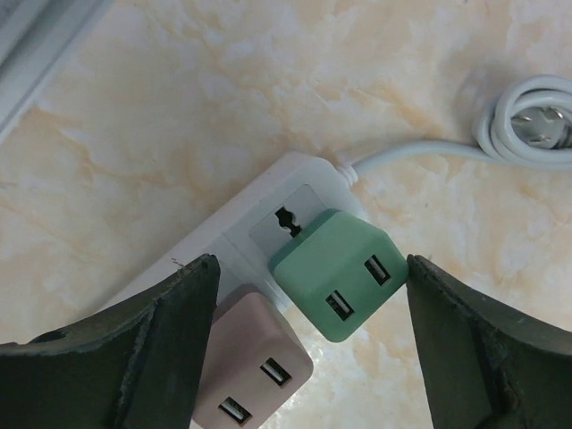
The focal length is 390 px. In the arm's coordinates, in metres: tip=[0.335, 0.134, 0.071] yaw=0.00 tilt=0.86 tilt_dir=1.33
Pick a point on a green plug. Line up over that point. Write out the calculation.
Green plug: pixel (338, 272)
Going straight down, the gripper lands at: (311, 264)
Gap right in the picture ≈ 0.004 m
Gap up in the picture ≈ 0.001 m
Picture right, in the arm's axes = (cos(yaw), sin(yaw)) = (cos(0.00), sin(0.00)) = (1.000, 0.000)
Picture up, in the arm's axes = (-sin(yaw), cos(yaw)) = (0.000, 1.000)
Move = gap right × picture right + gap up × picture up = 0.004 × (1.000, 0.000) + 0.001 × (0.000, 1.000) = (0.004, 0.001) m
Target = tip + move = (0.335, 0.134) + (0.004, 0.001) = (0.339, 0.135) m
Distance to move = √(0.004² + 0.001²) = 0.004 m
Already lined up (within 0.02 m)? 0.004 < 0.02, so yes
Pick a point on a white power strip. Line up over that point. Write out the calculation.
White power strip: pixel (225, 228)
Going straight down, the gripper lands at: (311, 264)
Gap right in the picture ≈ -0.032 m
Gap up in the picture ≈ 0.014 m
Picture right, in the arm's axes = (cos(yaw), sin(yaw)) = (cos(0.00), sin(0.00)) = (1.000, 0.000)
Picture up, in the arm's axes = (-sin(yaw), cos(yaw)) = (0.000, 1.000)
Move = gap right × picture right + gap up × picture up = -0.032 × (1.000, 0.000) + 0.014 × (0.000, 1.000) = (-0.032, 0.014) m
Target = tip + move = (0.335, 0.134) + (-0.032, 0.014) = (0.303, 0.148) m
Distance to move = √((-0.032)² + 0.014²) = 0.035 m
Already lined up (within 0.02 m)? 0.035 ≥ 0.02, so no
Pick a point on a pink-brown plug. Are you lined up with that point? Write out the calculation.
Pink-brown plug: pixel (251, 375)
Going straight down, the gripper lands at: (311, 264)
Gap right in the picture ≈ -0.025 m
Gap up in the picture ≈ -0.032 m
Picture right, in the arm's axes = (cos(yaw), sin(yaw)) = (cos(0.00), sin(0.00)) = (1.000, 0.000)
Picture up, in the arm's axes = (-sin(yaw), cos(yaw)) = (0.000, 1.000)
Move = gap right × picture right + gap up × picture up = -0.025 × (1.000, 0.000) + (-0.032) × (0.000, 1.000) = (-0.025, -0.032) m
Target = tip + move = (0.335, 0.134) + (-0.025, -0.032) = (0.310, 0.102) m
Distance to move = √((-0.025)² + (-0.032)²) = 0.041 m
Lined up (within 0.02 m)? 0.041 ≥ 0.02, so no
